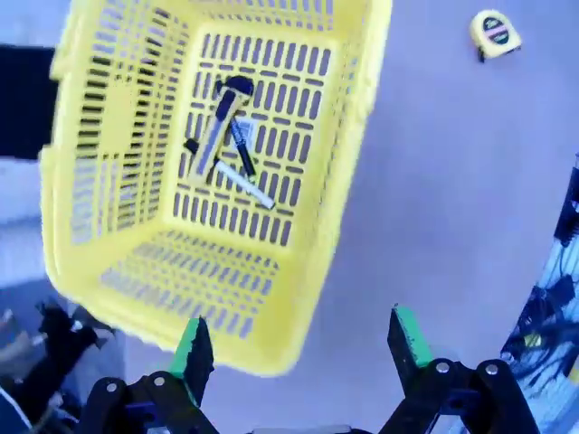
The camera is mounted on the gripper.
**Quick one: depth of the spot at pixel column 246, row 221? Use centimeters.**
The depth is 41.2 cm.

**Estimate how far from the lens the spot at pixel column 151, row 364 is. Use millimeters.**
The spot at pixel column 151, row 364 sits about 504 mm away.

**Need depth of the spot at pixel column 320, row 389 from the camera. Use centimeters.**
That's 45.7 cm.

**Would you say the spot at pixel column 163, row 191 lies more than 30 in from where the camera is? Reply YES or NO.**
NO

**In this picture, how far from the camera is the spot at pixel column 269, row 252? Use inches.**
Close to 16.2 in.

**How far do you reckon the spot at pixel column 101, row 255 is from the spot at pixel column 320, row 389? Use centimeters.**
36.5 cm or so.

